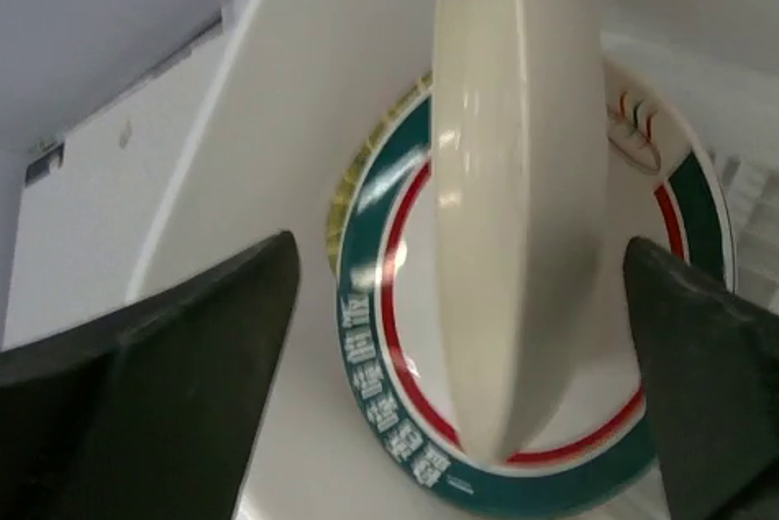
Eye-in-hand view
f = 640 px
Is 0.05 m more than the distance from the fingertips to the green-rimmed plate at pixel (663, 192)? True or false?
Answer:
False.
